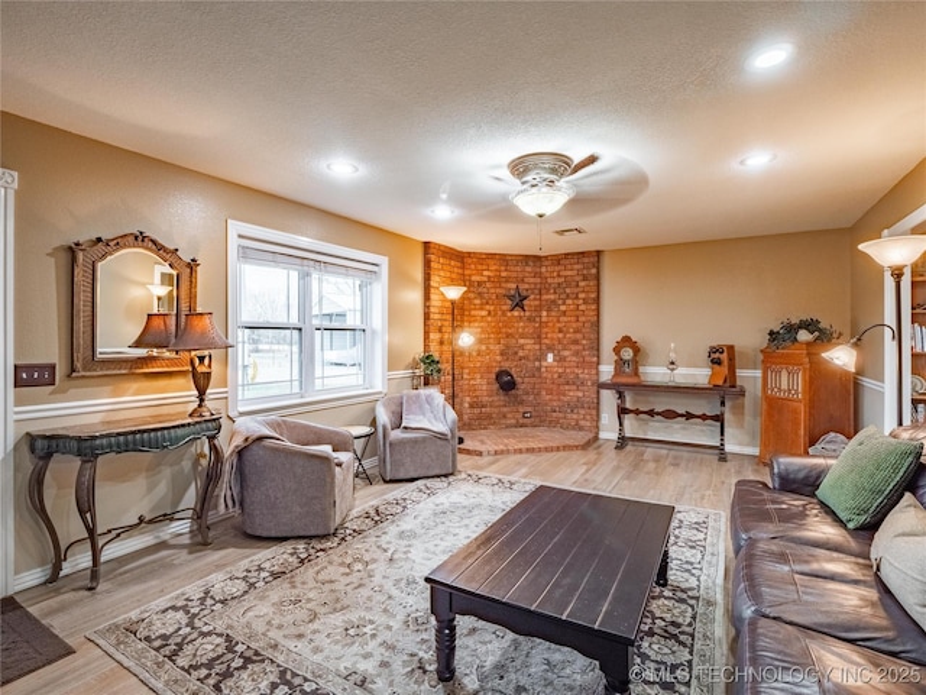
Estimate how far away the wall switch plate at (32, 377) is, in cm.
251.4
